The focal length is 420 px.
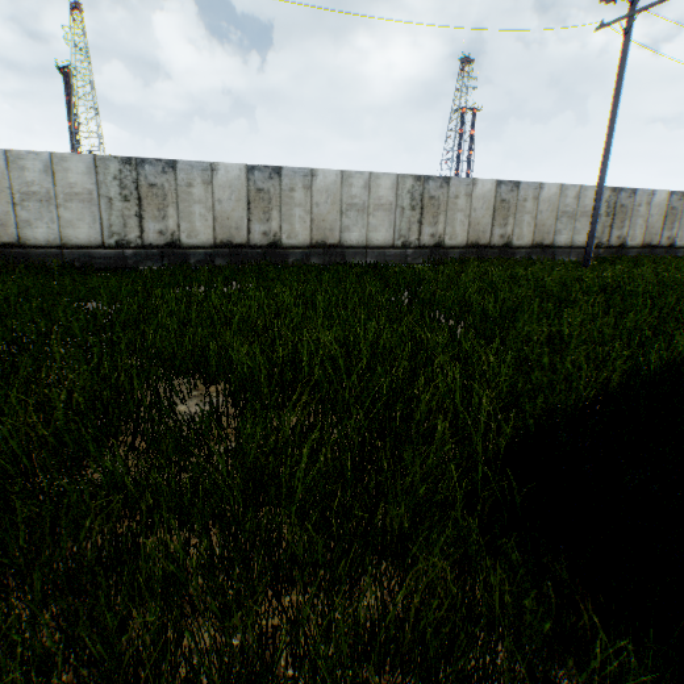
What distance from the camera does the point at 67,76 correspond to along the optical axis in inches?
2575

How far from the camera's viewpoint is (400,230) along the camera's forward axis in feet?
57.8

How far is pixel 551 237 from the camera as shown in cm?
2077

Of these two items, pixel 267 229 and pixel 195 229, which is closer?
pixel 195 229

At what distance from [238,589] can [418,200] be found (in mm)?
17488

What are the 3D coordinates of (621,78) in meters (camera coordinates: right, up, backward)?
(9.25, 8.78, -14.34)

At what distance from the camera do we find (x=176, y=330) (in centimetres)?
607

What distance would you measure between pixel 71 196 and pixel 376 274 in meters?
10.1

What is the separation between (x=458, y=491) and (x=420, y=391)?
51.9 inches

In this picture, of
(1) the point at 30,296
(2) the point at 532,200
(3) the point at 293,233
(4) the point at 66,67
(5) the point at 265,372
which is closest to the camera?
(5) the point at 265,372

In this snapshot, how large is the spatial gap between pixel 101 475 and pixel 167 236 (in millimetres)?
13390

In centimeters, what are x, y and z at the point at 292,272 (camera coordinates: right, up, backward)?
(-156, 217, -1301)

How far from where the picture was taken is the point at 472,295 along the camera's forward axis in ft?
30.6

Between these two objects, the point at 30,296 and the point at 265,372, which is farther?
the point at 30,296

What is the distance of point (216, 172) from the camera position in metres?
14.3

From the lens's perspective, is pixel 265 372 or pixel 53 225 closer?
pixel 265 372

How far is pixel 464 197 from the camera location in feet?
60.2

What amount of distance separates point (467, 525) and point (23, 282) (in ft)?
37.2

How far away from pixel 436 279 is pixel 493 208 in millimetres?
8146

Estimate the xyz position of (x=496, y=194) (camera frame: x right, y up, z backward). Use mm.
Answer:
(6799, 6578, -18916)

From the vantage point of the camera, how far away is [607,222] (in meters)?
21.9

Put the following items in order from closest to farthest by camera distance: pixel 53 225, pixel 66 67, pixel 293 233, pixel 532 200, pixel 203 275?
pixel 203 275 < pixel 53 225 < pixel 293 233 < pixel 532 200 < pixel 66 67

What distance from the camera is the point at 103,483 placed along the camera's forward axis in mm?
2604
